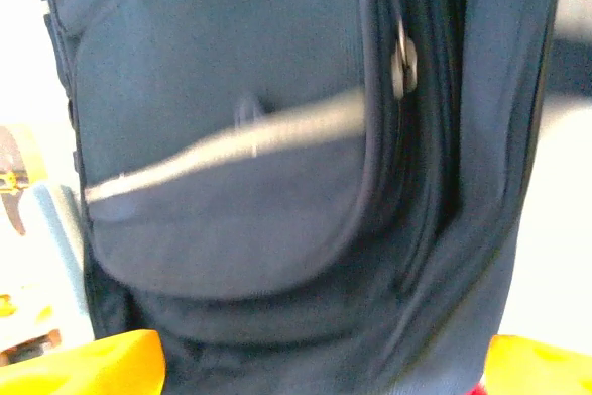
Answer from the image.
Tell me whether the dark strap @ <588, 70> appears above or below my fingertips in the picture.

above

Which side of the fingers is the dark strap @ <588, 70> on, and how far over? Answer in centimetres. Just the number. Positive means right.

9.5

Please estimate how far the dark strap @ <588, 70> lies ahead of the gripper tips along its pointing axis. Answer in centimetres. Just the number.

8.1

